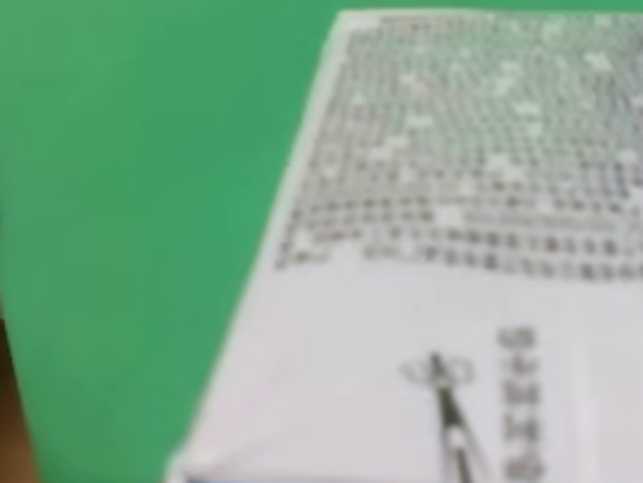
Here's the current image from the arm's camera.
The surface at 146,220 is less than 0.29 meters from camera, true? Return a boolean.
False
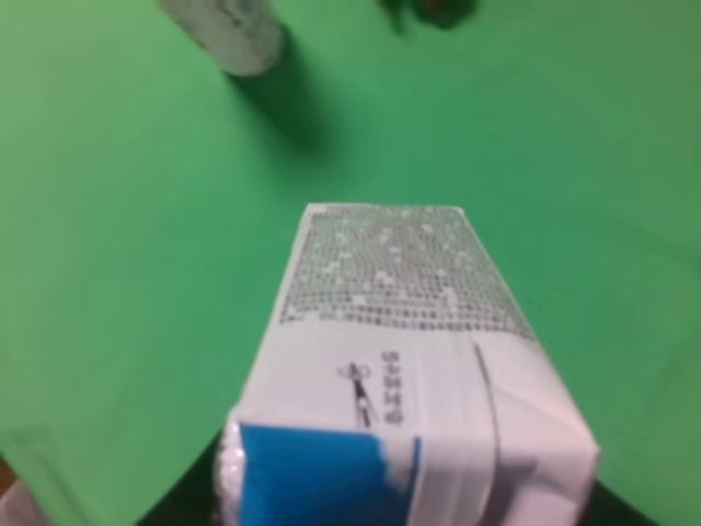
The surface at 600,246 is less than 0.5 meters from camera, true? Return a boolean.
True
